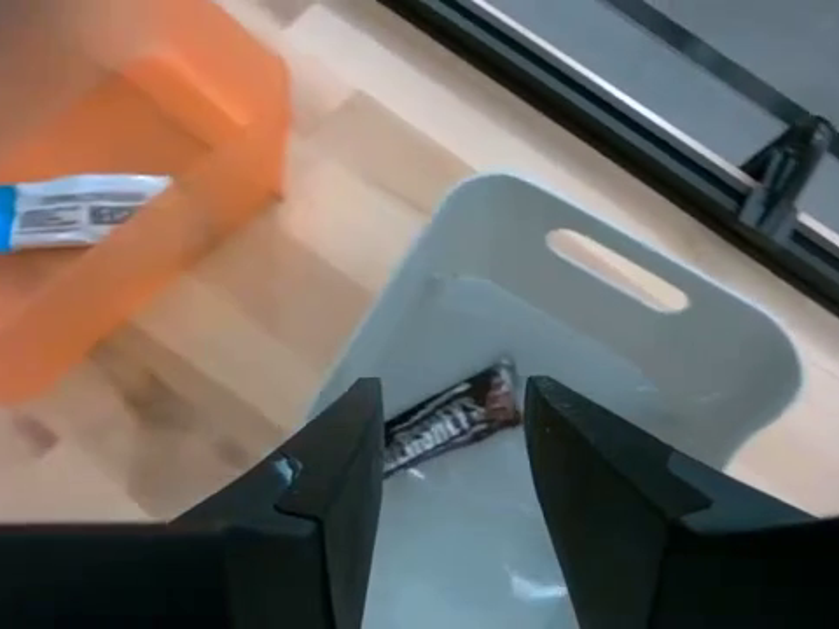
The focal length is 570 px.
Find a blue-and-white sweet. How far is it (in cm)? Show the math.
Location: (74, 208)
Edges: (70, 175), (76, 245)
Size in pixels = √((76 − 70)² + (245 − 175)²) = 70 px
Actual size ≈ 3.1 cm
Distance from the camera = focal length × actual size / size in pixels = 570 × 3.1 / 70 = 25.2 cm
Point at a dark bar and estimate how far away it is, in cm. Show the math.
Location: (450, 420)
Edges: (437, 394), (459, 447)
Size in pixels = √((459 − 437)² + (447 − 394)²) = 57 px
Actual size ≈ 2.4 cm
Distance from the camera = focal length × actual size / size in pixels = 570 × 2.4 / 57 = 24.0 cm
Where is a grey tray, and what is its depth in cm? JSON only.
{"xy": [698, 378], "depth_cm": 22.4}
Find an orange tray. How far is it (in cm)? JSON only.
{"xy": [208, 105], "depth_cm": 29.0}
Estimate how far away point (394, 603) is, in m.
0.226
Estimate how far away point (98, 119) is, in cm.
28.3
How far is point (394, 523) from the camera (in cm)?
23.4
